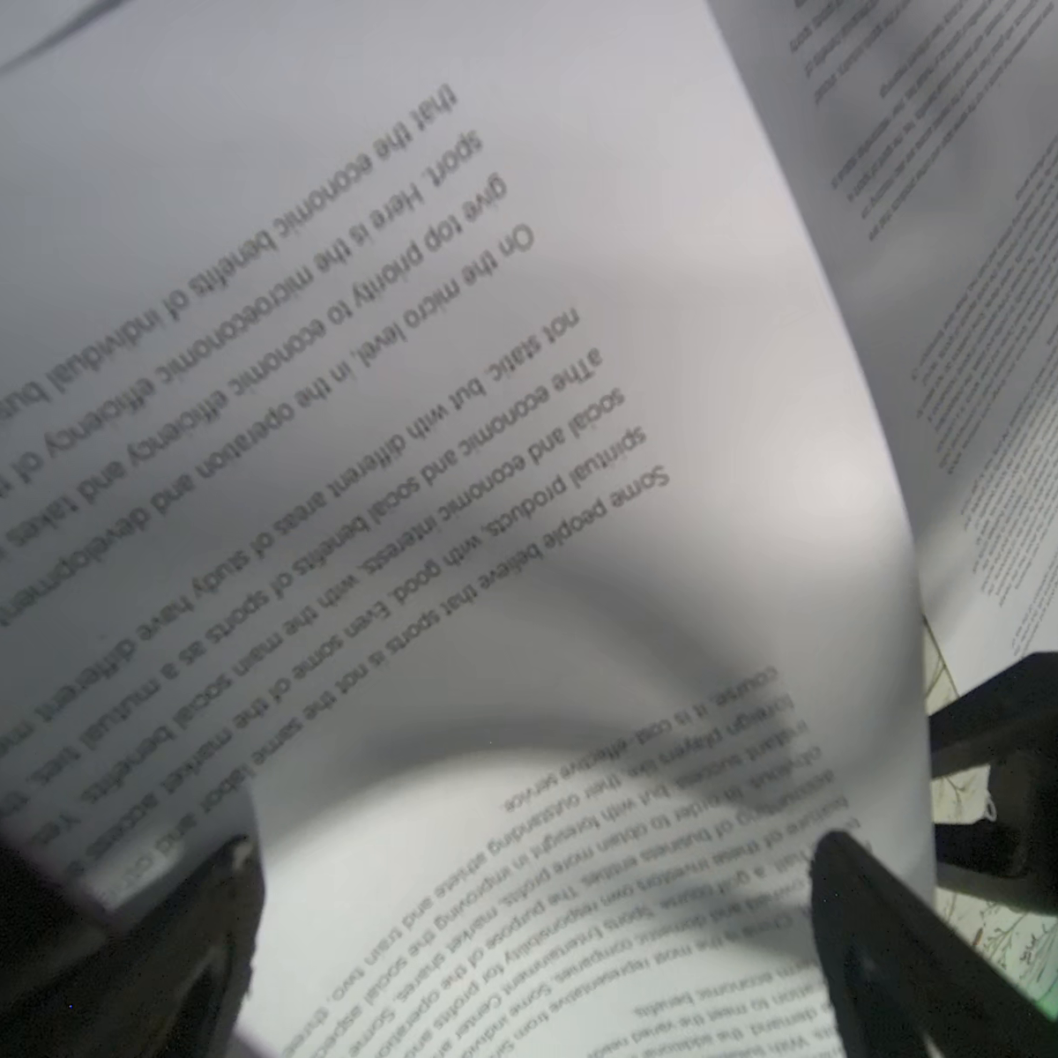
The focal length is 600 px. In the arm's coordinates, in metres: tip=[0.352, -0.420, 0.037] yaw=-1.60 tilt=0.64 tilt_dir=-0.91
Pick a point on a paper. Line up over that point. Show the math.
Paper: pixel (947, 156)
Where the gripper would land: (460, 797)
Gap right in the picture ≈ 0.162 m
Gap up in the picture ≈ 0.151 m
Picture right, in the arm's axes = (cos(yaw), sin(yaw)) = (cos(-1.60), sin(-1.60)) = (-0.029, -1.000)
Picture up, in the arm's axes = (-sin(yaw), cos(yaw)) = (1.000, -0.029)
Move = gap right · picture right + gap up · picture up = 0.162 · (-0.029, -1.000) + 0.151 · (1.000, -0.029) = (0.146, -0.166) m
New position = tip + move = (0.352, -0.420) + (0.146, -0.166) = (0.498, -0.586) m
Distance to move = √(0.146² + (-0.166)²) = 0.221 m
Already lined up (within 0.02 m)? 0.221 ≥ 0.02, so no
